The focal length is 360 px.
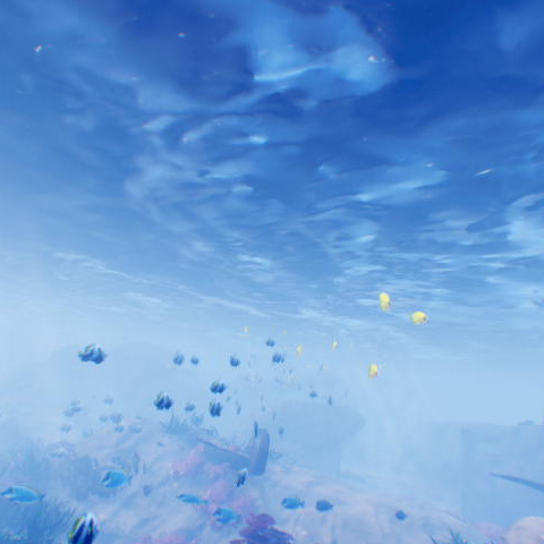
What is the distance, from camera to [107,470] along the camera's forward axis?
840 centimetres

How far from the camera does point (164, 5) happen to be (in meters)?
7.28

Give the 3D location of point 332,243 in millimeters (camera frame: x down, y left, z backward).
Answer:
(-1235, -2676, -16682)

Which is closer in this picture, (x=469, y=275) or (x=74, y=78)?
(x=74, y=78)

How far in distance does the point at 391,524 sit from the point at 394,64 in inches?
545

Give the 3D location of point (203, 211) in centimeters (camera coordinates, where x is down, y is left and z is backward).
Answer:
(-245, 288, -1506)

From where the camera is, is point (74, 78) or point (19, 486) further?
point (74, 78)

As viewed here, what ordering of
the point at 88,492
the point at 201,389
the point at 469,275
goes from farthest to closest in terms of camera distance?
the point at 201,389 → the point at 469,275 → the point at 88,492

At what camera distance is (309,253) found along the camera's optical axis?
711 inches

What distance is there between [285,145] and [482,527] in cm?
1918

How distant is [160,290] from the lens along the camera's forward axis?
28.4 meters

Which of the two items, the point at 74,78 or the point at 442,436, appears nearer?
the point at 74,78

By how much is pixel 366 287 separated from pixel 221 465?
1276 cm

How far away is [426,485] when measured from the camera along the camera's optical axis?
28.1 meters

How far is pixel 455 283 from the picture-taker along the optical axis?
65.5 feet

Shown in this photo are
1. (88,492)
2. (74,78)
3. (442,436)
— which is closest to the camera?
(74,78)

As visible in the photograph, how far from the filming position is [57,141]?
11.5m

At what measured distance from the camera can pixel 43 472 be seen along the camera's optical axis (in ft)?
52.8

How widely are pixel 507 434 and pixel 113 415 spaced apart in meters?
25.8

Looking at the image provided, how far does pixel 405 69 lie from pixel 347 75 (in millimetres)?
1182

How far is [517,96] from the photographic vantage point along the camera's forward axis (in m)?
8.61

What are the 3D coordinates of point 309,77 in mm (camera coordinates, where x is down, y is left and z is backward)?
(-4320, -816, -8556)

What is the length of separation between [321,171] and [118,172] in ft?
23.4
